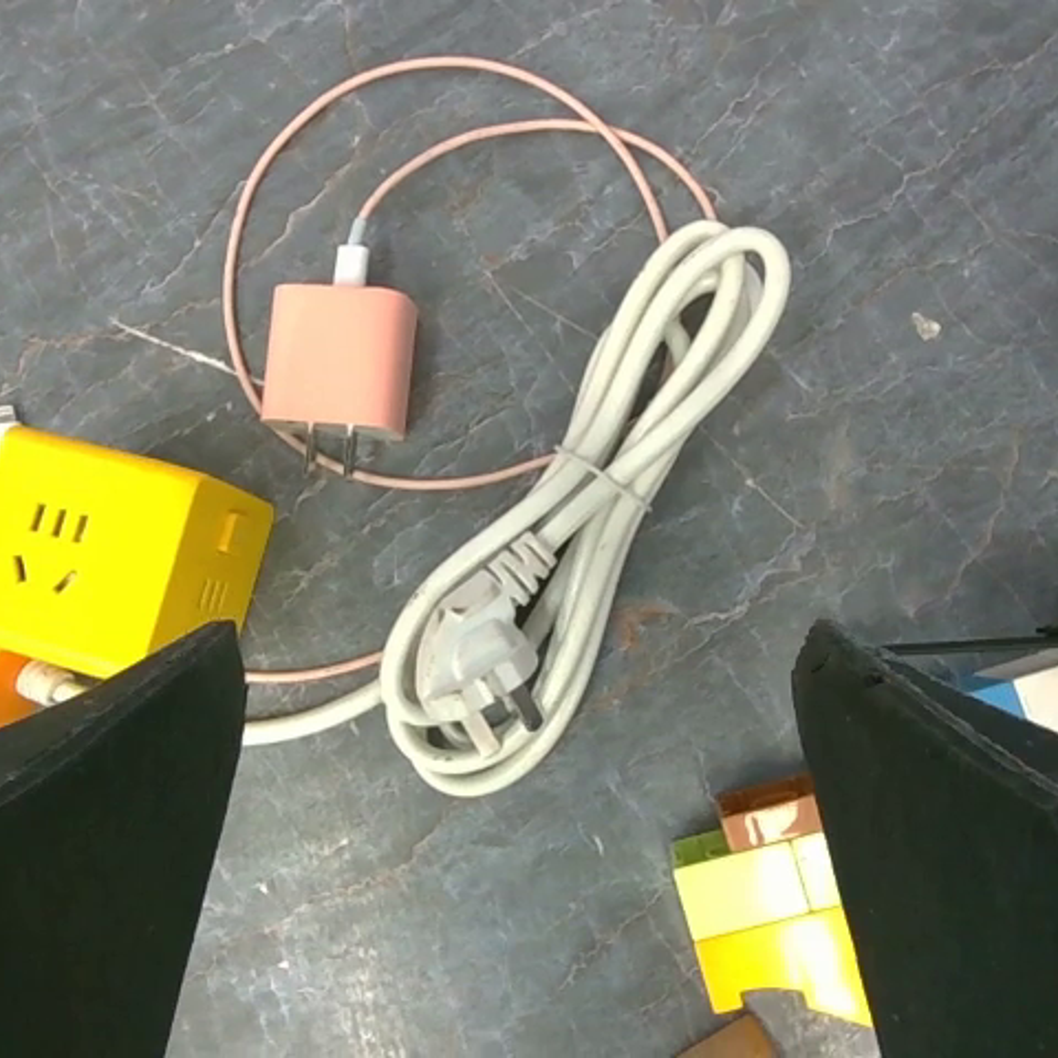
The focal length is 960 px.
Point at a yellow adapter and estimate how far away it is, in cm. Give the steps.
Location: (115, 545)
Edge pixels: (78, 670), (142, 456)
Size in the image = sqrt((142 - 78)**2 + (670 - 456)**2) = 223 px
Real size ~ 5.8 cm
Distance from the camera = focal length * real size / size in the image = 960 * 5.8 / 223 = 25.0 cm
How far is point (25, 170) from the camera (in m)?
0.33
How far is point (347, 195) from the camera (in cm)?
31.5
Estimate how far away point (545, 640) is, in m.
0.28
